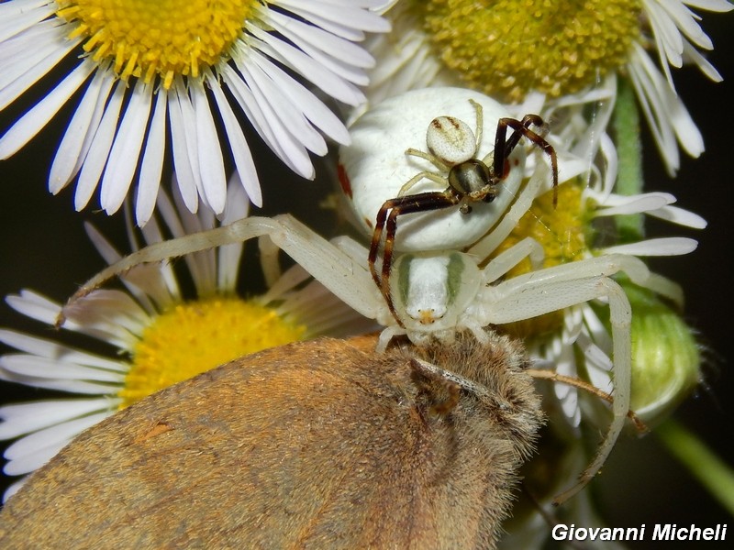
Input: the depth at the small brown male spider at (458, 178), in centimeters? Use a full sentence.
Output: The small brown male spider at (458, 178) appears at a camera distance of 6.7 cm.
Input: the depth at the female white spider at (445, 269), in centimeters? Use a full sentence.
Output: The female white spider at (445, 269) appears at a camera distance of 6.9 cm.
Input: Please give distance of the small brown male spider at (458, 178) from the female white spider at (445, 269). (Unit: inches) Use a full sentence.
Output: The small brown male spider at (458, 178) and the female white spider at (445, 269) are 0.2 in apart.
